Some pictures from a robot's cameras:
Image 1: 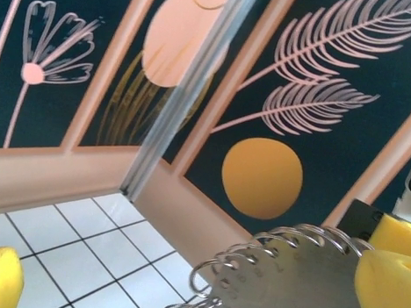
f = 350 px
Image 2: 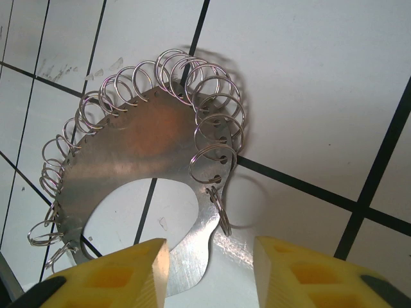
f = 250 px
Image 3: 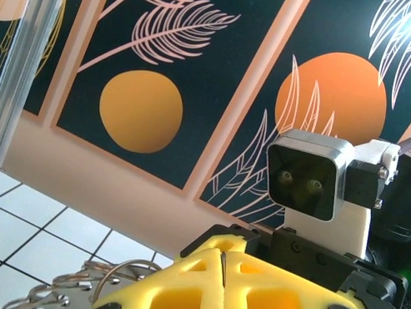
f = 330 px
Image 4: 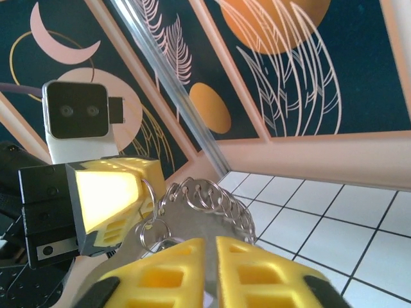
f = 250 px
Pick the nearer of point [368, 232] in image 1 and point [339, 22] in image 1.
point [368, 232] in image 1
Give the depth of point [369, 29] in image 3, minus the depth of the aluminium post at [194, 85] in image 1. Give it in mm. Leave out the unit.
-188
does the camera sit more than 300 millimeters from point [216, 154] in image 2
No
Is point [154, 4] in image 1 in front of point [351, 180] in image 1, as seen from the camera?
Yes
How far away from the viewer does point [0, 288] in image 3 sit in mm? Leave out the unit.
451
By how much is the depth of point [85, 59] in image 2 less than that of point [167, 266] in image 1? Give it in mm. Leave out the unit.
504
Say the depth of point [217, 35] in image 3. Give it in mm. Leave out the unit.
645
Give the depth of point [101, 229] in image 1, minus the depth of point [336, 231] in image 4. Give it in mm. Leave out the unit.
217
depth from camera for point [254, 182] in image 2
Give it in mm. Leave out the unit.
112
